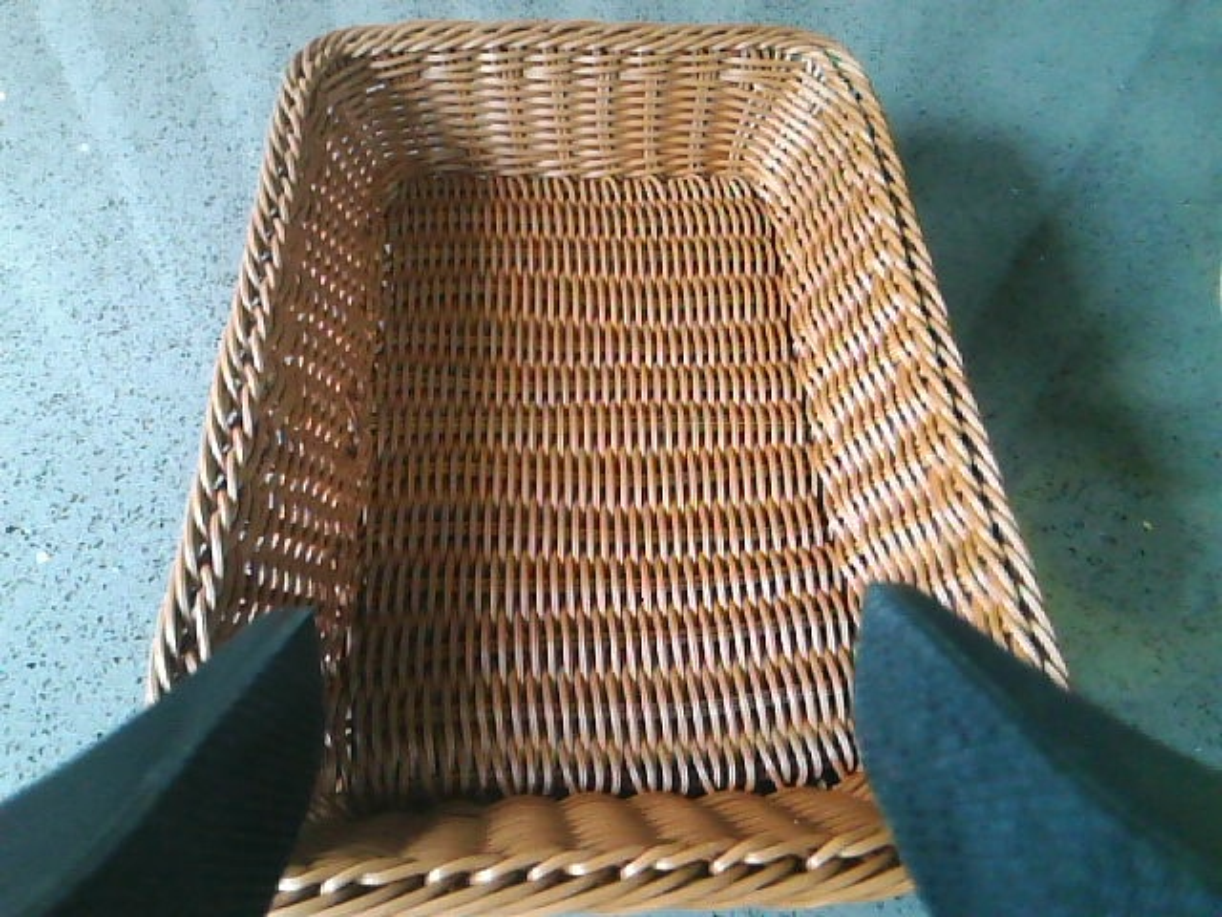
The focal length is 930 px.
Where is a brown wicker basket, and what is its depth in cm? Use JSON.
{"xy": [587, 405], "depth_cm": 36.2}
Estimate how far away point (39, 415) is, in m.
0.367
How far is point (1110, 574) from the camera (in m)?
0.344
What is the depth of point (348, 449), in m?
0.338
